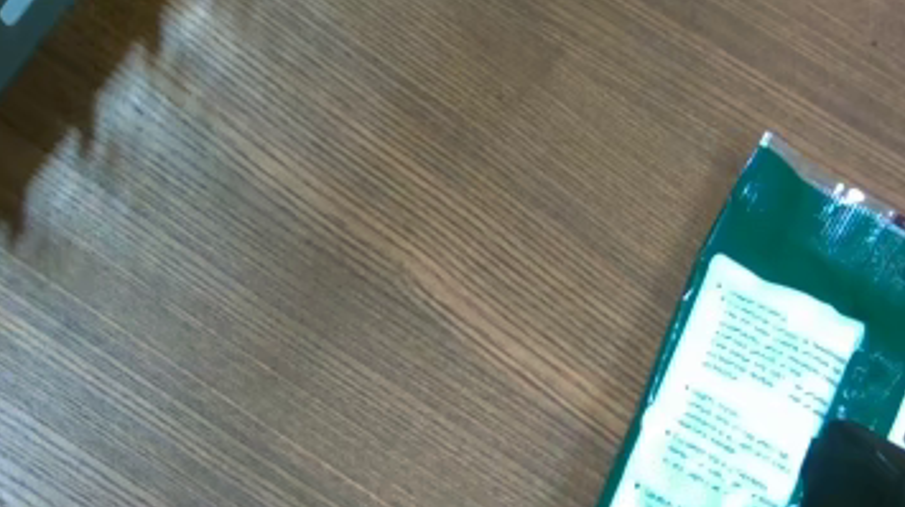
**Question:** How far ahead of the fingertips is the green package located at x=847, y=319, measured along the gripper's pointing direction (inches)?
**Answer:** 5.8 inches in the pointing direction.

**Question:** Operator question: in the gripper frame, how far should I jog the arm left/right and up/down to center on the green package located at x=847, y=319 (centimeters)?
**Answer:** The gripper should go 15.0 centimeters to the right and 8.5 centimeters down.

